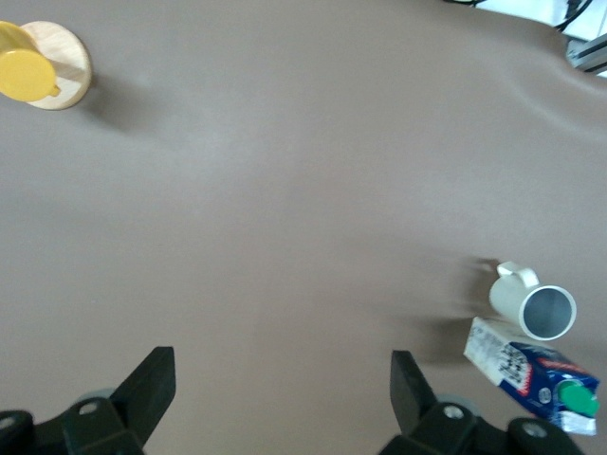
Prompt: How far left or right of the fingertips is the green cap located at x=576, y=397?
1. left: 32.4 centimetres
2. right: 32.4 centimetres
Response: 2. right: 32.4 centimetres

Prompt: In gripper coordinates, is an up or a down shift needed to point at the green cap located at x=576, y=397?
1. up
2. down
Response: 2. down

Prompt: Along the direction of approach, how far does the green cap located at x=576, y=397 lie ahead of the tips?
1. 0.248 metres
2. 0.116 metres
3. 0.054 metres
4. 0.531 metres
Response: 1. 0.248 metres

